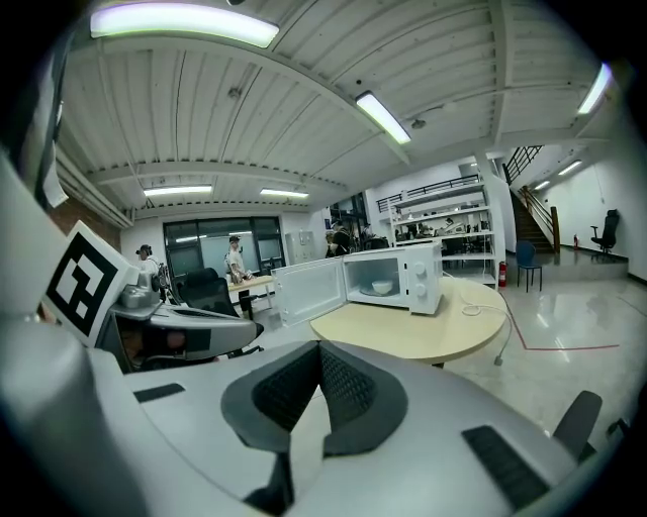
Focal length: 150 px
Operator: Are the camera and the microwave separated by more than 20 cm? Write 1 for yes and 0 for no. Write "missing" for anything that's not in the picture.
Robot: 1
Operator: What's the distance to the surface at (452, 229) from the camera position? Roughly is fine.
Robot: around 243 cm
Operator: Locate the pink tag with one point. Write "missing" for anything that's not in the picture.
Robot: missing
